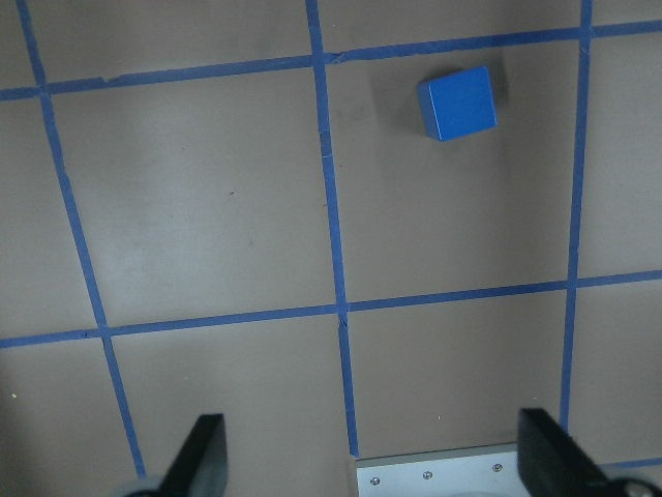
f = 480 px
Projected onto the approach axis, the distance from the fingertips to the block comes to 24.9 cm.
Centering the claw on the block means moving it 8.8 cm right and 15.1 cm up.
